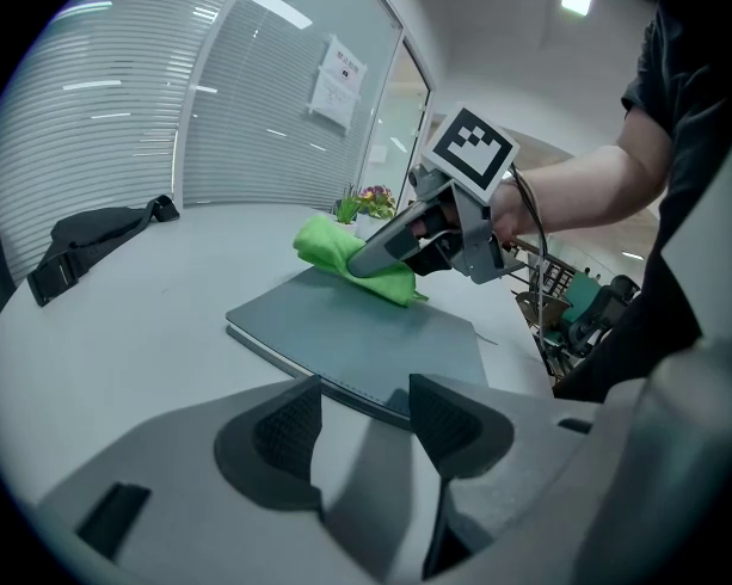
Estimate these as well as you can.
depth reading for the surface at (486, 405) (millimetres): 48
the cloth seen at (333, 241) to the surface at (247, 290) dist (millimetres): 108
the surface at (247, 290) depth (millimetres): 175
